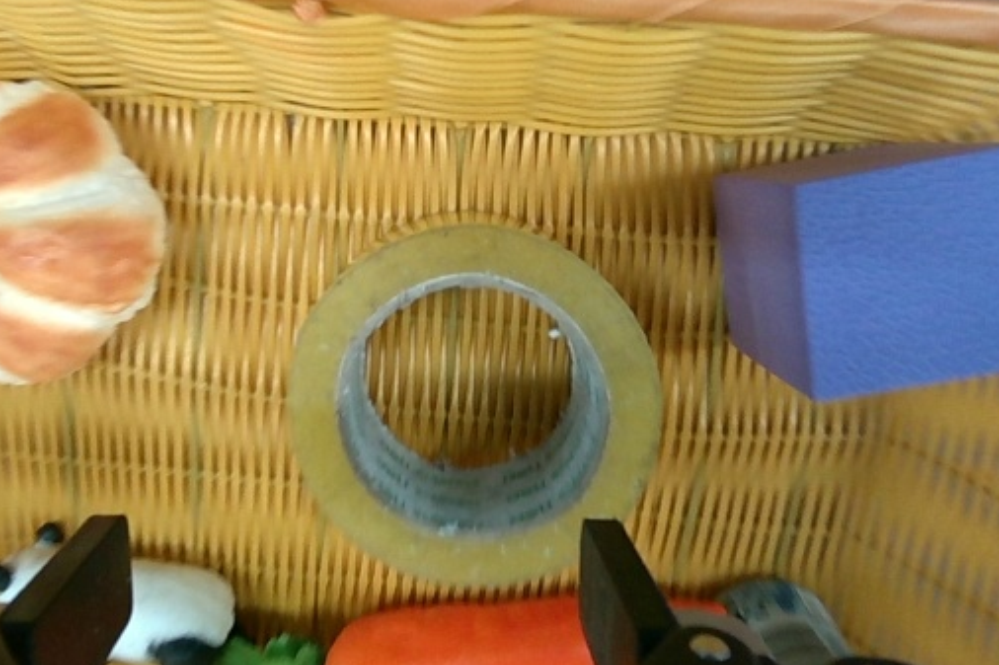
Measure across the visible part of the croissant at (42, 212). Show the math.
Physical size: about 9.5 cm
Edge pixels: (29, 384), (53, 85)
Apparent size = sqrt((53 - 29)^2 + (384 - 85)^2) = 300 px
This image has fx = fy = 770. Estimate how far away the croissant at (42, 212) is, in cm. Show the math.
Distance from the camera = focal length * physical size / apparent size = 770 * 9.5 / 300 = 24.4 cm
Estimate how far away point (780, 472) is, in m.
0.27
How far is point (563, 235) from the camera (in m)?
0.27
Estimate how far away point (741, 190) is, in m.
0.23
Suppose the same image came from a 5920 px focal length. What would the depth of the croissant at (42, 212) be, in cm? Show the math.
Distance from the camera = focal length * physical size / apparent size = 5920 * 9.5 / 300 = 187.5 cm
